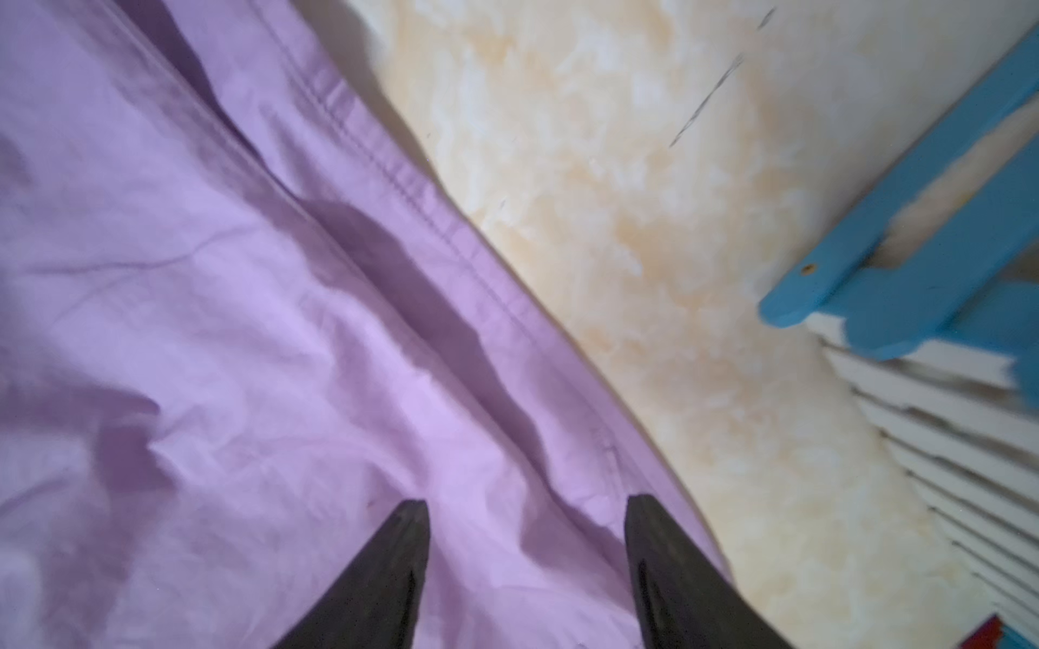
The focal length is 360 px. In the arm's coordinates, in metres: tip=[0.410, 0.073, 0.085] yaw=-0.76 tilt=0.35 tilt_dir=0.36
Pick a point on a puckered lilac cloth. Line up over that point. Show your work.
Puckered lilac cloth: pixel (279, 355)
Where the gripper would land: (500, 428)
Offset right in the image: about -0.083 m
Offset up in the image: about 0.032 m
Image right, in the arm's axes = (cos(yaw), sin(yaw)) = (cos(-0.76), sin(-0.76)) = (0.725, -0.689)
Image up, in the arm's axes = (-sin(yaw), cos(yaw)) = (0.689, 0.725)
Move = offset right * image right + offset up * image up = -0.083 * (0.725, -0.689) + 0.032 * (0.689, 0.725) = (-0.038, 0.080) m
Goal = tip + move = (0.410, 0.073) + (-0.038, 0.080) = (0.372, 0.153) m
Length of the move = sqrt((-0.038)^2 + 0.080^2) = 0.089 m
Lined up before moving (within 0.02 m)? 0.089 >= 0.02, so no
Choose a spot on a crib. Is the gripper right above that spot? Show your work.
Crib: pixel (925, 330)
Where the gripper would land: (500, 428)
Offset right in the image: about 0.122 m
Offset up in the image: about 0.047 m
Image right, in the arm's axes = (cos(yaw), sin(yaw)) = (cos(-0.76), sin(-0.76)) = (0.725, -0.689)
Image up, in the arm's axes = (-sin(yaw), cos(yaw)) = (0.689, 0.725)
Move = offset right * image right + offset up * image up = 0.122 * (0.725, -0.689) + 0.047 * (0.689, 0.725) = (0.121, -0.050) m
Goal = tip + move = (0.410, 0.073) + (0.121, -0.050) = (0.531, 0.023) m
Length of the move = sqrt(0.121^2 + (-0.050)^2) = 0.131 m
Lined up (within 0.02 m)? 0.131 >= 0.02, so no
